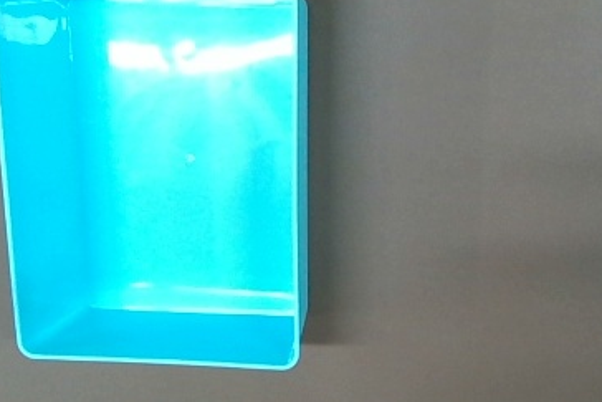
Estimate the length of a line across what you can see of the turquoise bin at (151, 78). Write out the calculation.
True size ~ 24.4 cm
Opposite edges: (2, 164), (305, 164)
Apparent size = 305 - 2 = 303 px
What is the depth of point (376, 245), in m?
0.608
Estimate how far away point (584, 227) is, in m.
0.596
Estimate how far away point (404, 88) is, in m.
0.579
